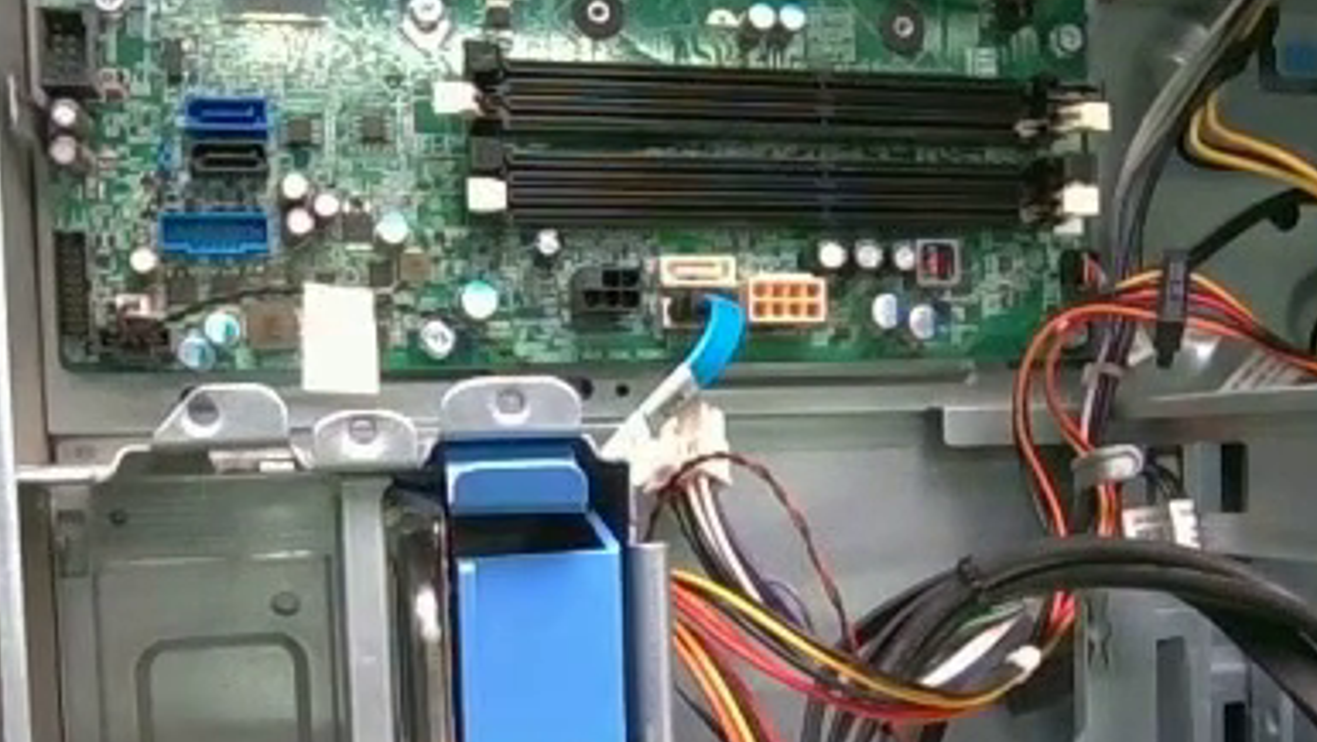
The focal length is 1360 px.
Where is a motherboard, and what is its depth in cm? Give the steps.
Pixel: (463, 5)
Endpoints: (35, 32), (1082, 32)
Size in the image = 1082 - 35 = 1047 px
Physical size ≈ 24.4 cm
Distance = focal length * physical size / size in the image = 1360 * 24.4 / 1047 = 31.7 cm
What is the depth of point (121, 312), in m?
0.284
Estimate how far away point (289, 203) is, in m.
0.295
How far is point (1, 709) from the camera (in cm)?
14.7
